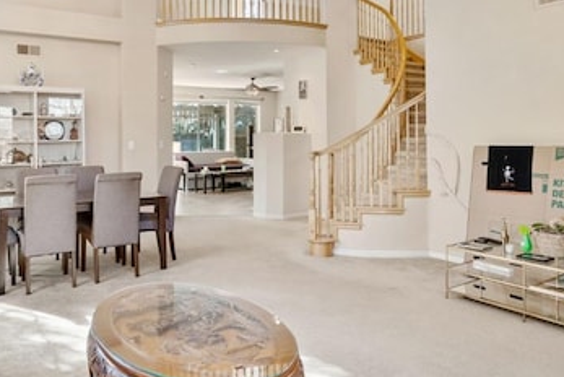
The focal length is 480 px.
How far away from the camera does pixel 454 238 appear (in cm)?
507

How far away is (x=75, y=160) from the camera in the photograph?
6388mm

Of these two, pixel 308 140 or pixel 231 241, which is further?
pixel 308 140

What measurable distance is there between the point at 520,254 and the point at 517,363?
3.24 ft

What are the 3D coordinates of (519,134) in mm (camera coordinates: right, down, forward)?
(2099, -504, 4404)

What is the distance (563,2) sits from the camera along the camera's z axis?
3.95 meters

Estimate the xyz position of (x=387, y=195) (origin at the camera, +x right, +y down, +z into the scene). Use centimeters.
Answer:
(116, 6, 549)

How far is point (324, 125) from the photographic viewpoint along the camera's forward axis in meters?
7.23

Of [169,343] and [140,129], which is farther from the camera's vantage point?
[140,129]

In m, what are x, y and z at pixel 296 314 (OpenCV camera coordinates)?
(0.09, 0.88, 3.64)

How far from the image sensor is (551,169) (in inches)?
159

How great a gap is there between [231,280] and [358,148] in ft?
6.75

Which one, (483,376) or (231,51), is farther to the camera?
(231,51)

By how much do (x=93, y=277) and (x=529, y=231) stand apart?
365 cm

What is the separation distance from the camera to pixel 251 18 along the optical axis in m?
6.64

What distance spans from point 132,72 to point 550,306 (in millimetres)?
5511

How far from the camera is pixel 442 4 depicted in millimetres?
4896

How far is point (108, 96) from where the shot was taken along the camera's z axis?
6584mm

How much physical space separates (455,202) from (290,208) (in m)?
3.03

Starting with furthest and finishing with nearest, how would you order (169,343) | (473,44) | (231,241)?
1. (231,241)
2. (473,44)
3. (169,343)

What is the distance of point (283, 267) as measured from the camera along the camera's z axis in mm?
4877

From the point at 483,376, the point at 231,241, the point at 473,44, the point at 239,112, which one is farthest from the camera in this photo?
the point at 239,112

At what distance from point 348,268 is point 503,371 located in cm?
206
